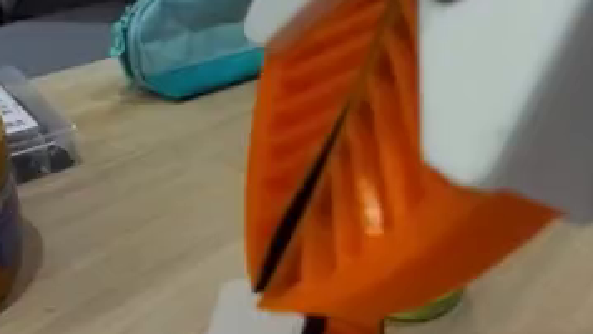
From the look of it, the surface at <88, 158> is 0.52 meters from the camera.
The surface at <176, 240> lies at roughly 0.44 meters from the camera.
From the lens, the surface at <83, 153> is about 0.53 meters away.
Ranking the surface at <165, 275> and the surface at <485, 253> by depth, the farther comes out as the surface at <165, 275>.
The distance from the surface at <176, 240> to the surface at <391, 95> is 0.33 meters.
The distance from the camera to the surface at <396, 32> comes out to 0.13 meters.
As the crow flies, the surface at <83, 153> to the surface at <485, 253> is 0.46 meters.
The estimated depth of the surface at <391, 95> from the camera is 0.12 meters.
